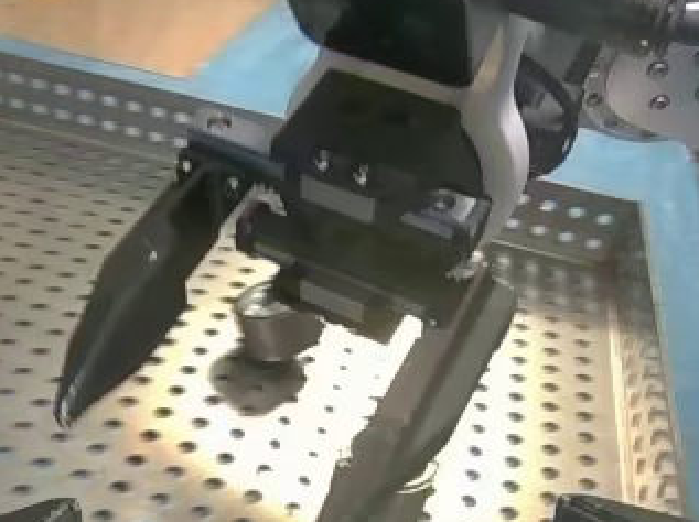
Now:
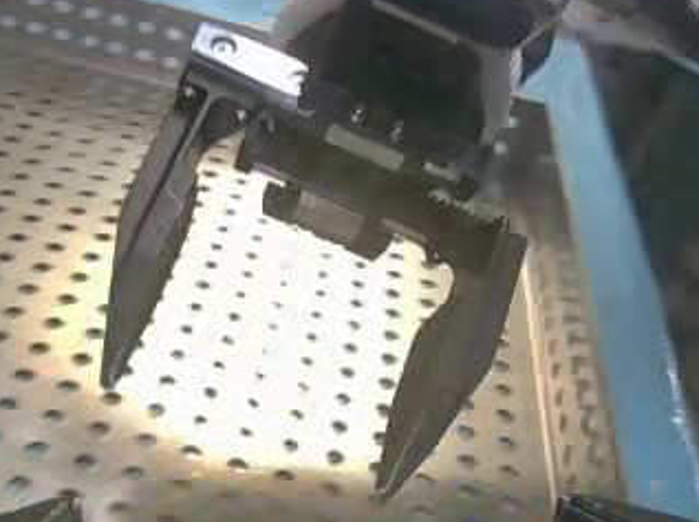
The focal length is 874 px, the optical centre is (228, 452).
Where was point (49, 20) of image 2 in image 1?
[168, 130]
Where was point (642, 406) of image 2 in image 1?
out of view
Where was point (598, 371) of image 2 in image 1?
[682, 469]
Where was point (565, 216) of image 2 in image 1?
[656, 314]
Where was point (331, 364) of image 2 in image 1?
hidden
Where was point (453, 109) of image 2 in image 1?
moved
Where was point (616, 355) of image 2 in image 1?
out of view
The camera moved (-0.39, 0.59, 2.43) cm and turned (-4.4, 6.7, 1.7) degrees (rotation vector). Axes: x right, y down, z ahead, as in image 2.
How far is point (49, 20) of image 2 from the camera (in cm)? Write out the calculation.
In image 1: (168, 130)
Lens distortion: too large to triangulate
Depth ~ 45.3 cm
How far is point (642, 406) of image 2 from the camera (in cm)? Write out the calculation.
In image 1: out of view, so can't triangulate
Depth ~ 31.4 cm
